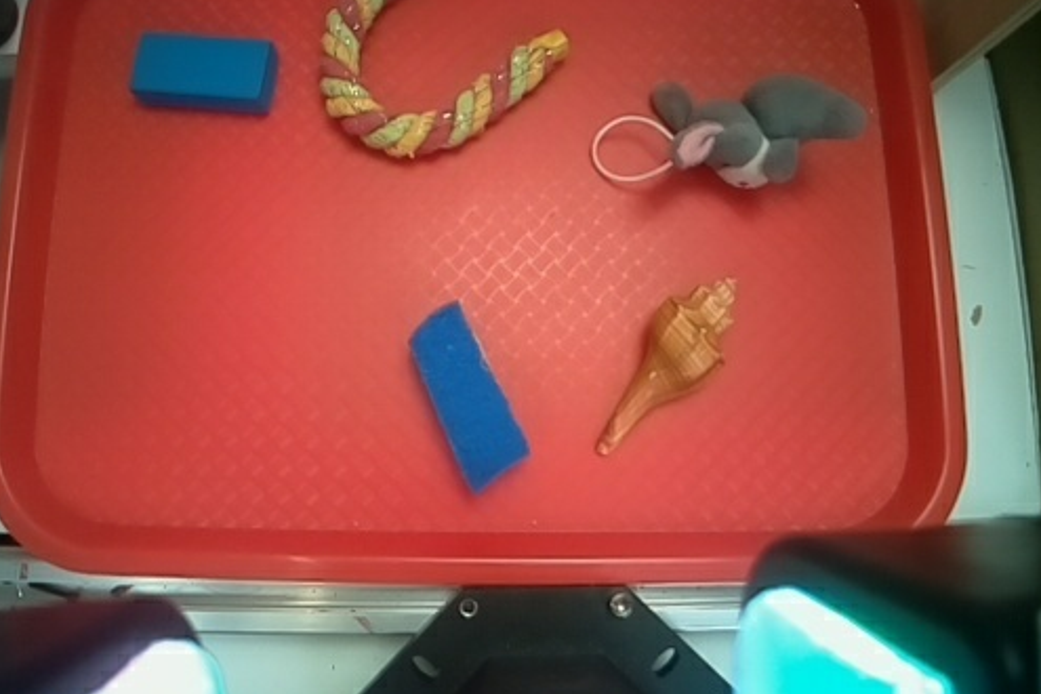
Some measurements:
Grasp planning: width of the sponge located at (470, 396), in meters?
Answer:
0.027 m, roughly.
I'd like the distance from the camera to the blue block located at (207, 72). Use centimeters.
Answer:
Somewhere near 29.2 cm.
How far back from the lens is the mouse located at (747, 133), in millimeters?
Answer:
261 mm from the camera.
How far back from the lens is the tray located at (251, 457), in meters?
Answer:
About 0.285 m from the camera.
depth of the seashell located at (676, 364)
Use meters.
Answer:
It's roughly 0.275 m from the lens.
